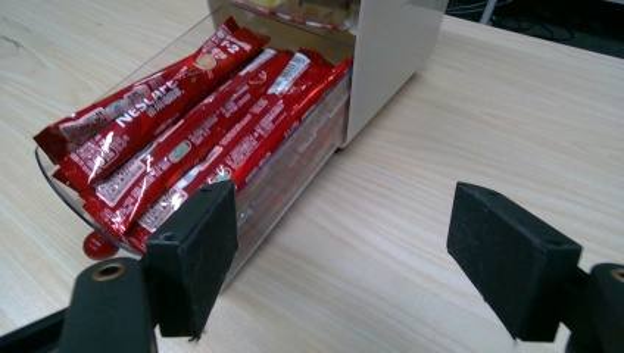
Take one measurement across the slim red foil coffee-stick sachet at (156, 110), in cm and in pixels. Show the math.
True size ≈ 14.5 cm
Edges: (70, 180), (252, 33)
Size in pixels = sqrt((252 - 70)^2 + (180 - 33)^2) = 234 px
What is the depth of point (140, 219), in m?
0.15
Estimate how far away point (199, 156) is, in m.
0.17
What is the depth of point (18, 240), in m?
0.21
